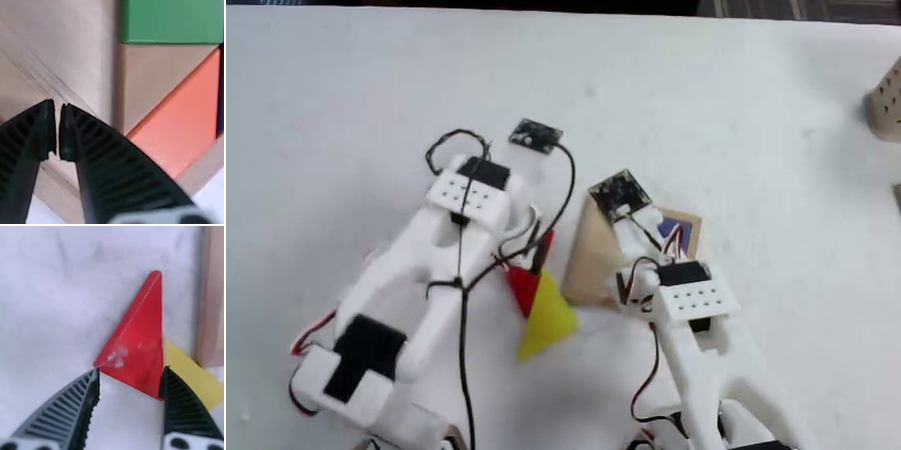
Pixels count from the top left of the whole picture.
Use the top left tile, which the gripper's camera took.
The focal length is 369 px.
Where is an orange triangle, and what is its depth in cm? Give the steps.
Pixel: (179, 125)
Endpoints: (172, 92), (215, 138)
Size in the image = sqrt((215 - 172)**2 + (138 - 92)**2) = 63 px
Real size ~ 2.4 cm
Depth = focal length * real size / size in the image = 369 * 2.4 / 63 = 14.1 cm
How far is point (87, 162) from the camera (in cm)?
9.7
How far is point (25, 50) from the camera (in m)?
0.13
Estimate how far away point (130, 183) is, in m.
0.09
